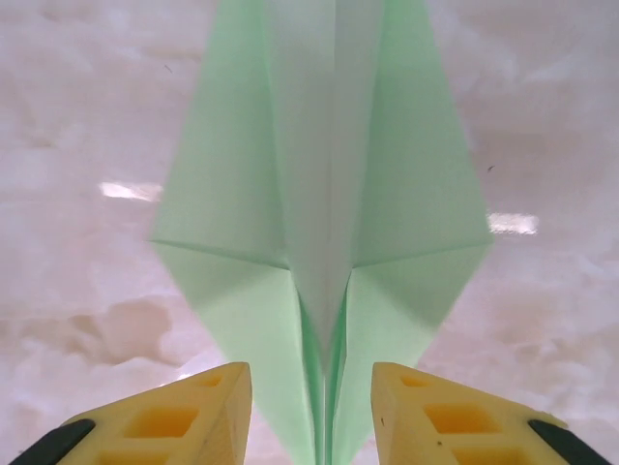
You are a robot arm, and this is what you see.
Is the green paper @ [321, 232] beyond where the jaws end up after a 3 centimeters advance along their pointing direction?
Yes
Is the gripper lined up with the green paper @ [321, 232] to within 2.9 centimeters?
Yes
